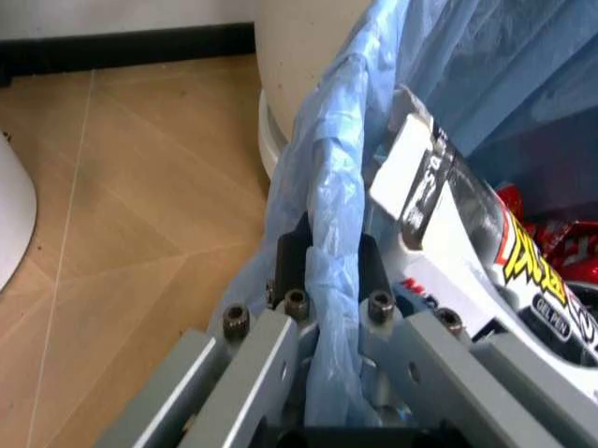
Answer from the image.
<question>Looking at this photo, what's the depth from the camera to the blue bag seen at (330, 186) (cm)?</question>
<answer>9.5 centimeters</answer>
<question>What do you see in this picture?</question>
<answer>My gripper's jaws are closed around the bunched edge of a blue plastic bag, with printed packaging to the right and a tan floor to the left.</answer>
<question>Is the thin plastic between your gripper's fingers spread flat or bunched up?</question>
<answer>Bunched up</answer>
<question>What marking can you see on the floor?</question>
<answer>A thin, pale straight line runs across the tan floor.</answer>
